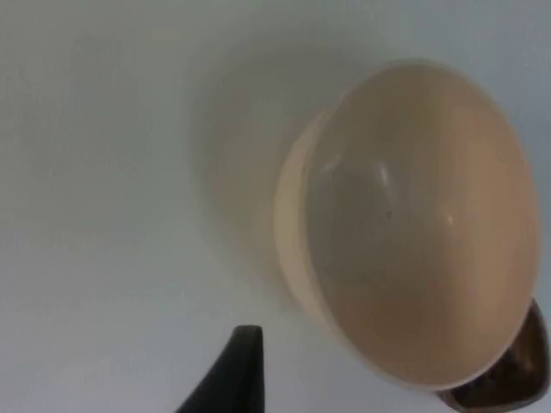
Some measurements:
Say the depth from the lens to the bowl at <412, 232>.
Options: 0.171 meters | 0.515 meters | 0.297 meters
0.297 meters
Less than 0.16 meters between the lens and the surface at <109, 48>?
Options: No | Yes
No
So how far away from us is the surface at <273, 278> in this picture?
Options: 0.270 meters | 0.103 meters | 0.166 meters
0.270 meters
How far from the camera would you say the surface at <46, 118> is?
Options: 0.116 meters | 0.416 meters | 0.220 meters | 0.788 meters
0.220 meters
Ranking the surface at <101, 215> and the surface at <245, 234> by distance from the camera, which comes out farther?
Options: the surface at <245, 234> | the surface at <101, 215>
the surface at <245, 234>
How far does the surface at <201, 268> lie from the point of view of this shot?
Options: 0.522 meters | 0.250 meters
0.250 meters
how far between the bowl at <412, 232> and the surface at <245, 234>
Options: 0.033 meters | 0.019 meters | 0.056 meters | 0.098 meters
0.098 meters
